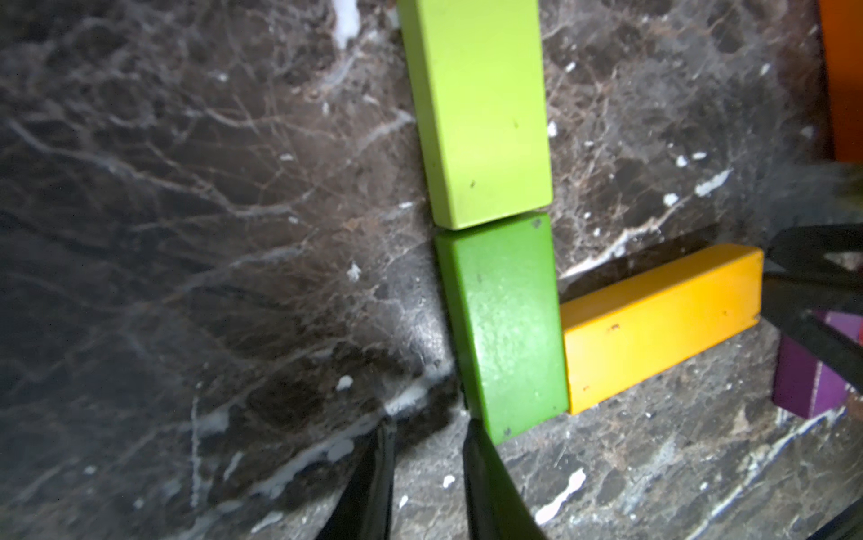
* **jaw tip to the green block at [504, 326] distance:** 1.6 inches
